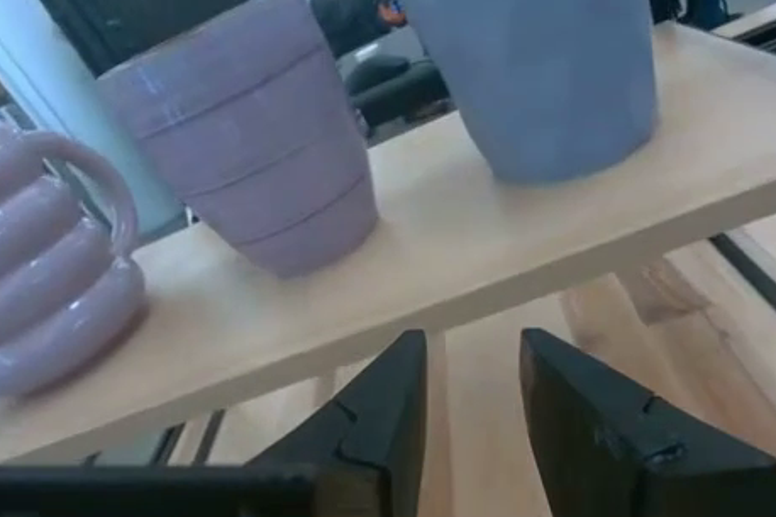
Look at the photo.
Would you need to slide right to line up with the lavender mug @ (14, 285)? Yes or no? Answer: No.
How far forward along the tool axis does the lavender mug @ (14, 285) sit relative to the gripper's fingertips? Answer: About 116 mm.
